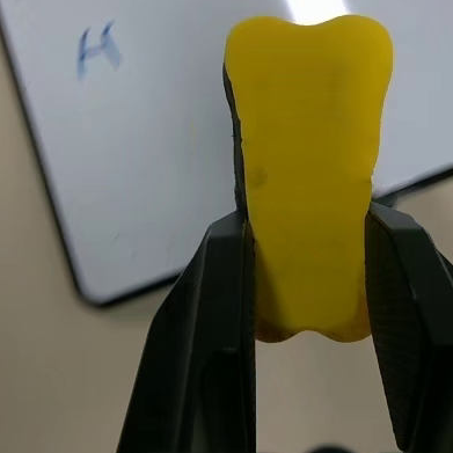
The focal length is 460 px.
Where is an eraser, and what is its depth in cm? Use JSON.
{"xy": [308, 172], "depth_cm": 8.9}
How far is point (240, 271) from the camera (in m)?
0.07
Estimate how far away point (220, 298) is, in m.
0.07
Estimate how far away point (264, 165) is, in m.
0.09
